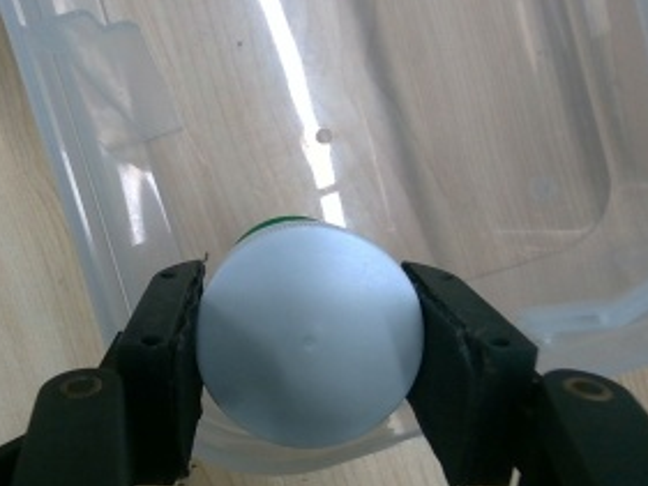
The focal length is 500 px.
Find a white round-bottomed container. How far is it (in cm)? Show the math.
Location: (305, 332)
Edges: (311, 219), (311, 447)
Size in the image = 447 - 219 = 228 px
True size ~ 4.0 cm
Distance from the camera = focal length * true size / size in the image = 500 * 4.0 / 228 = 8.8 cm
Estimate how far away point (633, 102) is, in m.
0.202
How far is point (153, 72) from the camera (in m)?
0.194
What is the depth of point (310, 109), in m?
0.197
